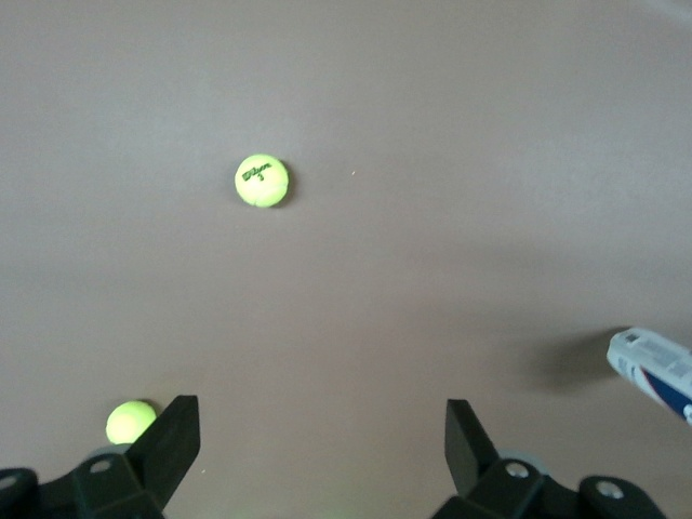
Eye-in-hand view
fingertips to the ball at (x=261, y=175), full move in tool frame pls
left by 4.0 inches, then up by 5.6 inches, then forward by 15.0 inches

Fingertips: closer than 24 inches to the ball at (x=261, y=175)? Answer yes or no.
yes

